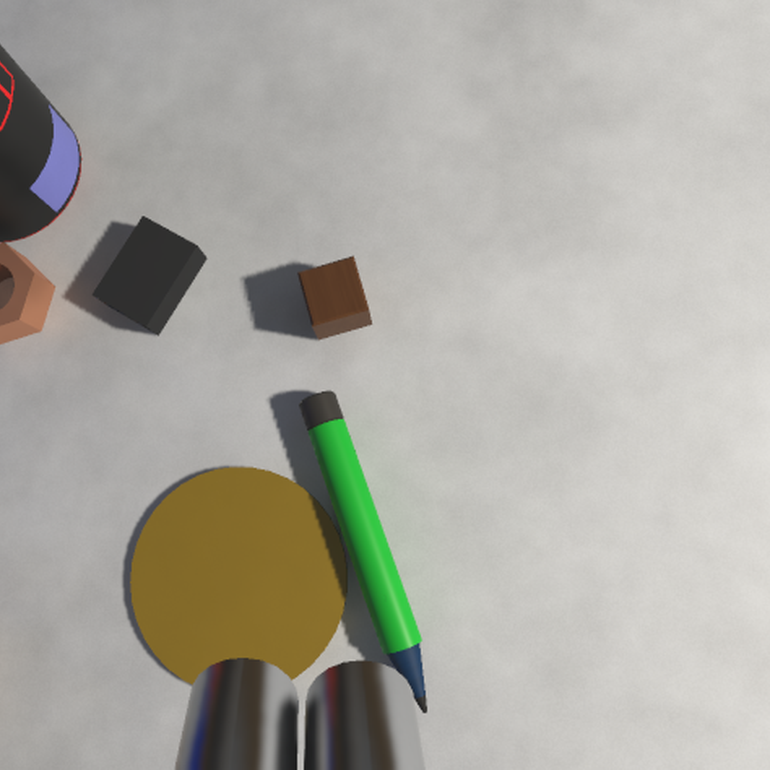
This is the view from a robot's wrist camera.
Operator: Are the gripper fingertips closer than 20 centimeters to the block @ <150, 275>?
Robot: No
Operator: Hey, is the coaster @ <239, 574> within 10 centimeters of your fingertips right now?
Robot: No
Operator: closer to the fingers: the marker @ <364, 538> or the spot at pixel <622, 473>
Robot: The marker @ <364, 538>
Operator: What's the straight-line gap from fingertip to the block @ <335, 298> (cm)?
Robot: 22.5 centimeters
Operator: On which side, left or right, of the fingers is the spot at pixel <418, 231>?
Robot: Right
Operator: Project the fingertip-to-spot at pixel <418, 231> vector onto the approach axis: how long is it (cm)?
Robot: 26.2 centimeters
Operator: wrist view, how much up or down to line the jaws with the spot at pixel <418, 231> (cm)?
Robot: Up by 2.0 centimeters
